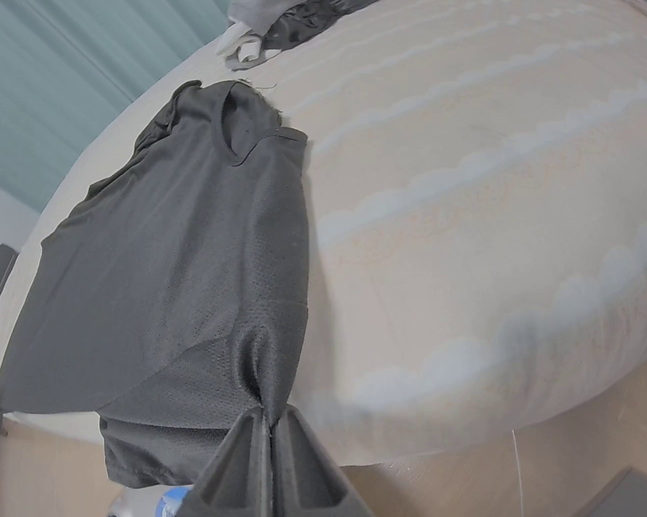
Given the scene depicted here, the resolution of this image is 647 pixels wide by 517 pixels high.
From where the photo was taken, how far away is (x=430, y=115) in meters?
0.15

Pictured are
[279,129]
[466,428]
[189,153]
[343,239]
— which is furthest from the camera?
[189,153]

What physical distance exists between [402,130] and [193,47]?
1672mm

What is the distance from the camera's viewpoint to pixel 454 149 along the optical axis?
134 millimetres

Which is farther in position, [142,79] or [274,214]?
[142,79]

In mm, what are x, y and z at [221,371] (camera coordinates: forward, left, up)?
(107, 46, -53)

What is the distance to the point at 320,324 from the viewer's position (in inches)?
4.39

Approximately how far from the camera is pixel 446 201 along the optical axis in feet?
0.40

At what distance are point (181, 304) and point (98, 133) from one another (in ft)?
6.77

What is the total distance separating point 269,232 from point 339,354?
0.214 feet

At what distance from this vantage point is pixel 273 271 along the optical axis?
0.11 metres

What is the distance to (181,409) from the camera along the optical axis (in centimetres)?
10.6

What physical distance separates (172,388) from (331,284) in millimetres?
103

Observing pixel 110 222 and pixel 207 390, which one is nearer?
pixel 207 390

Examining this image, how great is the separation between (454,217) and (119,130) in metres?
1.00

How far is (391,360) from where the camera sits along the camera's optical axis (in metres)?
0.10

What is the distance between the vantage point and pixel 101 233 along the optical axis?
10.07 inches

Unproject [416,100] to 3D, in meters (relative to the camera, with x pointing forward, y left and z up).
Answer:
(0.166, -0.069, 0.108)

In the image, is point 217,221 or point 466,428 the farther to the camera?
point 217,221

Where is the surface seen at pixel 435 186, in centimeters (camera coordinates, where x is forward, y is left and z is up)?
(12.6, -5.7, 3.6)

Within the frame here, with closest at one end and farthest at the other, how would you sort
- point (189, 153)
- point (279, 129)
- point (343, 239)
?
1. point (343, 239)
2. point (279, 129)
3. point (189, 153)

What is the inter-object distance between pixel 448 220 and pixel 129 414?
0.689ft

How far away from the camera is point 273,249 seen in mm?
119
